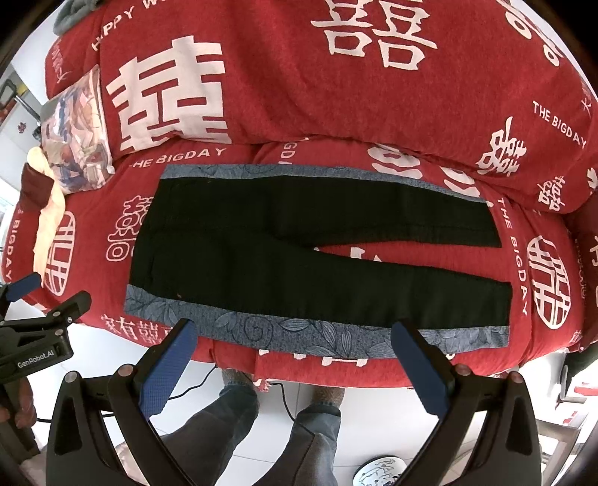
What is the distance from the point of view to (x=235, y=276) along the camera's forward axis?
387 millimetres

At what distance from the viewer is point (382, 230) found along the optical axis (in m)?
0.41

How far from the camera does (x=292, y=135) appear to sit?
20.55 inches

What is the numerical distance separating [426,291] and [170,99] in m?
0.70

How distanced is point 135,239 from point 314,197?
414mm

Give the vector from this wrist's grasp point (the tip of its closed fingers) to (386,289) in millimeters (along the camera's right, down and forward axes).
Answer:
(153, 23, 234)

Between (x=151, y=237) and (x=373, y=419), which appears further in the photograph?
(x=373, y=419)

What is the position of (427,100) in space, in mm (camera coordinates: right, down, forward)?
(287, -332, 351)

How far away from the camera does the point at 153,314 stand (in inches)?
15.05

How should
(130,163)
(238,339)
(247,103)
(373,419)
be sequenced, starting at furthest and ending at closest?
(373,419) → (130,163) → (247,103) → (238,339)

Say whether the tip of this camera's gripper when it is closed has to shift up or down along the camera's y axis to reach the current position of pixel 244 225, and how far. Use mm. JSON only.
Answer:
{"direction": "up", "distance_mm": 91}

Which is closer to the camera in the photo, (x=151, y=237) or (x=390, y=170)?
(x=151, y=237)

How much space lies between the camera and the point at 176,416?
74.6 cm

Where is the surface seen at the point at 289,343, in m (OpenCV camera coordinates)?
(-0.010, 0.147, 0.362)

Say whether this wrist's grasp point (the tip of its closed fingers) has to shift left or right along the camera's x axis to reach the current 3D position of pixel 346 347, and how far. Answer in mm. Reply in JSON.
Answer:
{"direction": "right", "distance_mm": 84}

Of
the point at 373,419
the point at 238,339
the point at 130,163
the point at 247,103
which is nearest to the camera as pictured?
the point at 238,339

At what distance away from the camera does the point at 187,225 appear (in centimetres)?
42.9

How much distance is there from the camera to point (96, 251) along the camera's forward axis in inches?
17.04

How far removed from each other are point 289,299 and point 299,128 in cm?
40.1

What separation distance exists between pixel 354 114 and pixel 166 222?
0.47 meters

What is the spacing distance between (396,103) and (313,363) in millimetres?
552

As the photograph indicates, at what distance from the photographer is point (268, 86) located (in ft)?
1.32

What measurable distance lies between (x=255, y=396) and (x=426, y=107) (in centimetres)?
101.4

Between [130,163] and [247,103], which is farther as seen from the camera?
[130,163]

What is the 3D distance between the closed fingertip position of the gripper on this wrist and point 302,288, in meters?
0.24

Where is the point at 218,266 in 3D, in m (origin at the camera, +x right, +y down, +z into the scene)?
(-0.137, 0.022, 0.394)

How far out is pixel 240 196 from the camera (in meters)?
0.46
